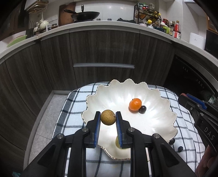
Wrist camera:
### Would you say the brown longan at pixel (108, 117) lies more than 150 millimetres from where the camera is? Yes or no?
No.

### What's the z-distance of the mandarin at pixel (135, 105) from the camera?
260 millimetres.

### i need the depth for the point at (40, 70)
651 millimetres.

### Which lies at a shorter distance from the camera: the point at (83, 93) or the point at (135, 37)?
The point at (83, 93).

